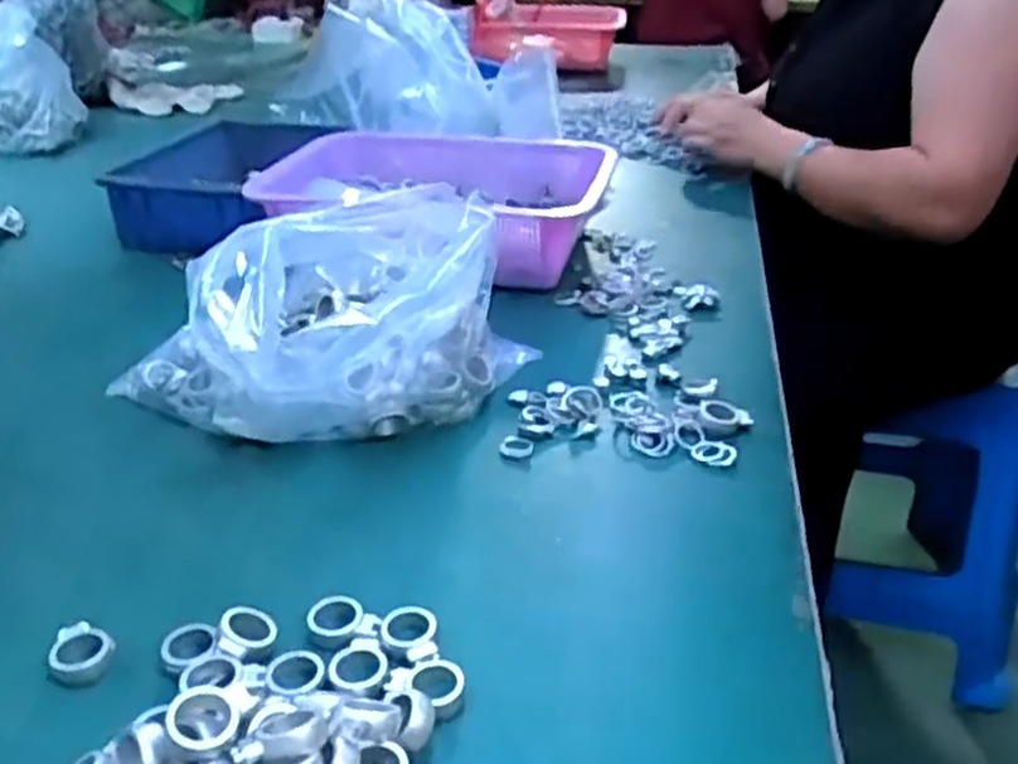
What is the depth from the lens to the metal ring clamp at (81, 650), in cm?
42.7
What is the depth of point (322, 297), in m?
0.550
